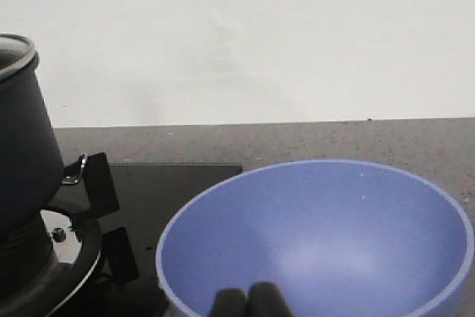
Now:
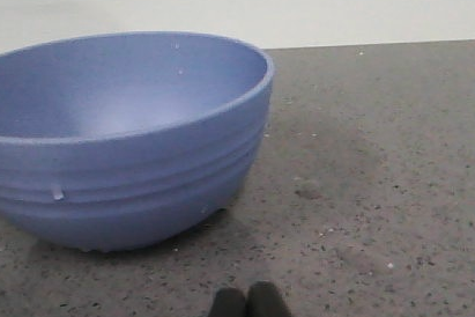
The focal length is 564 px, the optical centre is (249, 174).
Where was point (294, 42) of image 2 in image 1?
[464, 112]
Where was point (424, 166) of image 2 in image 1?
out of view
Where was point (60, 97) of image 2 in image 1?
[254, 224]
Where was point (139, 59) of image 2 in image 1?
[324, 184]
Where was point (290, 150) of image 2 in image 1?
[473, 272]
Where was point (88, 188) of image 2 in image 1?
out of view
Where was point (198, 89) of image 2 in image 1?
[381, 216]
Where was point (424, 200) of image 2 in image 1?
out of view
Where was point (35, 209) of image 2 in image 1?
out of view
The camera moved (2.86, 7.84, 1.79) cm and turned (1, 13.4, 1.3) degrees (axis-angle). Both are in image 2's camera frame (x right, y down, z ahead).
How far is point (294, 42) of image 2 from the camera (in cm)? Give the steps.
In image 1: (464, 112)
Lens distortion: small
With the camera's turn undone = (464, 112) rotated by (-1, -13.4, -1.3) degrees = (321, 122)
Shift in y = 122 - 42 = 80 px
Pixels from centre = 122 - 174 = -52 px
Depth = (focal length * move down - pixels from centre * move ahead) / shift = (564 * 7.84 - (-52) * 1.79) / 80 = (4421.76 - (-93.08)) / 80 = 4514.84 / 80 = 56.4 cm
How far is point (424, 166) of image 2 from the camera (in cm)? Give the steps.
In image 1: out of view, so can't triangulate
Estimated depth ≈ 32.6 cm
